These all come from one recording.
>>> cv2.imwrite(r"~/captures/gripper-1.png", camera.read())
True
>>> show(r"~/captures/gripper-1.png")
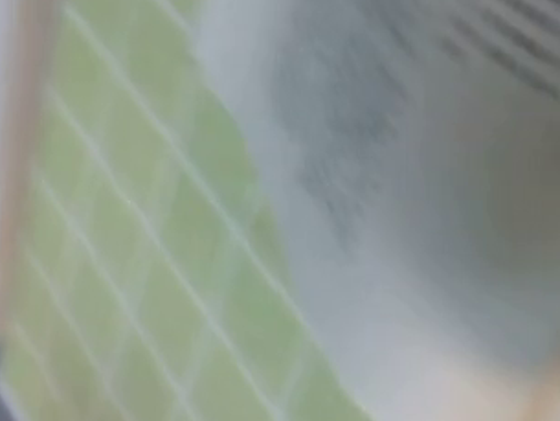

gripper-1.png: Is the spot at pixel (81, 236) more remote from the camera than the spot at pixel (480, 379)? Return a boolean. True
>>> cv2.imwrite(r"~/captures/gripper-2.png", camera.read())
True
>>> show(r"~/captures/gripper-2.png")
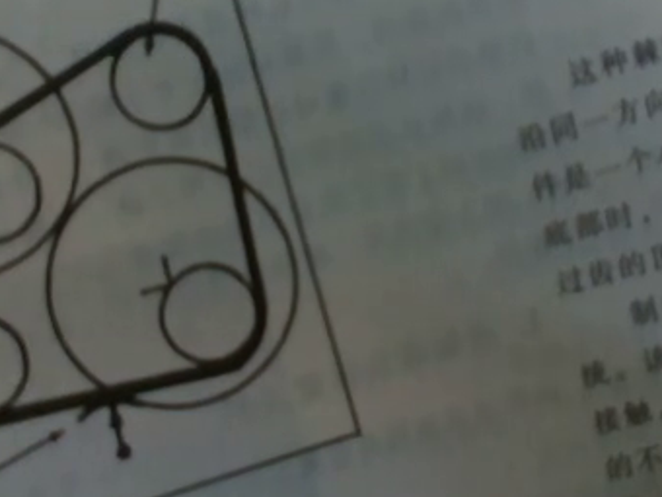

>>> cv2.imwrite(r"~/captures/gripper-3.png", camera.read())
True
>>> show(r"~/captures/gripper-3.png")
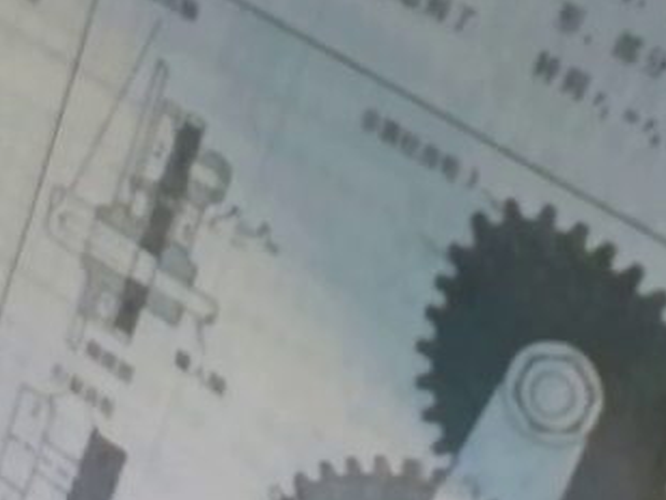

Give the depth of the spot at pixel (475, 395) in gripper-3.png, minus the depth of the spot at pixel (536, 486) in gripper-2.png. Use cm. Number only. 3.7
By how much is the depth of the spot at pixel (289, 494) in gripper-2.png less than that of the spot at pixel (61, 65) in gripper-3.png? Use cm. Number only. 6.7
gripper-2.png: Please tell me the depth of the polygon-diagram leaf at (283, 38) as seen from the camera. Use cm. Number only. 10.9
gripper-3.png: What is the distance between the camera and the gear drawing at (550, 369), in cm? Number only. 14.3
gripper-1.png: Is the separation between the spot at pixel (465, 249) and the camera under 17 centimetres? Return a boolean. False
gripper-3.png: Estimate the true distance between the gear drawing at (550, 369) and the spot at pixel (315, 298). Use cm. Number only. 3.1
